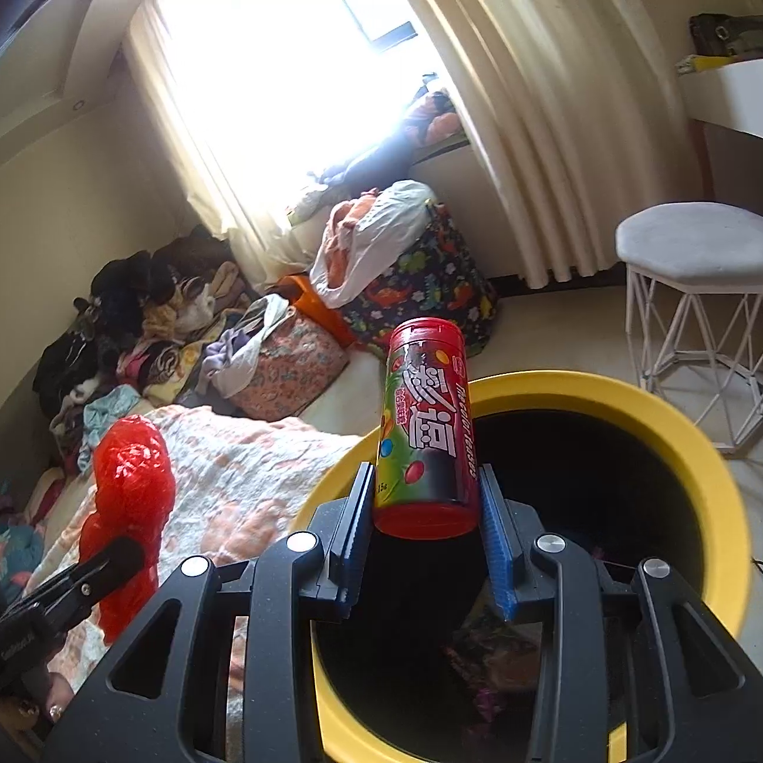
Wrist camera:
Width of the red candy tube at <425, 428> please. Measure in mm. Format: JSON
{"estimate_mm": 32}

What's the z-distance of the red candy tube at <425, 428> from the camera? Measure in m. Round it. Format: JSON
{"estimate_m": 0.12}

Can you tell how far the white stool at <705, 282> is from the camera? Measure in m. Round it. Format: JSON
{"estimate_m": 0.38}

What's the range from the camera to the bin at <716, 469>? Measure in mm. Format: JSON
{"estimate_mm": 134}

